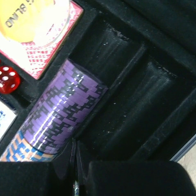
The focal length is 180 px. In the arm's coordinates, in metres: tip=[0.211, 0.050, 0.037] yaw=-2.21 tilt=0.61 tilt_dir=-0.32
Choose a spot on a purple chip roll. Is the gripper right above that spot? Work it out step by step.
Purple chip roll: pixel (66, 109)
Going straight down, the gripper lands at: (79, 137)
Offset right in the image ≈ -0.004 m
Offset up in the image ≈ 0.032 m
Image right, in the arm's axes = (cos(yaw), sin(yaw)) = (cos(-2.21), sin(-2.21)) = (-0.597, -0.803)
Image up, in the arm's axes = (-sin(yaw), cos(yaw)) = (0.803, -0.597)
Move = offset right * image right + offset up * image up = -0.004 * (-0.597, -0.803) + 0.032 * (0.803, -0.597) = (0.028, -0.016) m
Goal = tip + move = (0.211, 0.050) + (0.028, -0.016) = (0.239, 0.034) m
Distance to move = sqrt(0.028^2 + (-0.016)^2) = 0.032 m
Lined up (within 0.02 m)? 0.032 >= 0.02, so no
